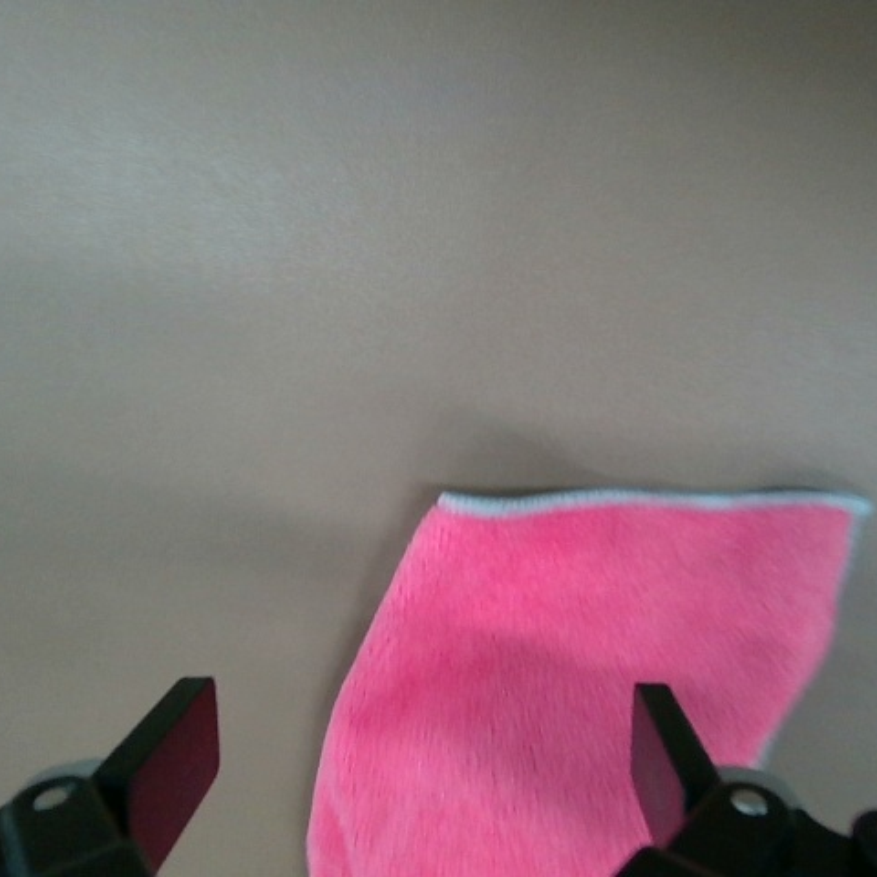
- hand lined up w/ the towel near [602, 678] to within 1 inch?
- No
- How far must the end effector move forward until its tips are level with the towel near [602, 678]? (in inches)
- 3 inches
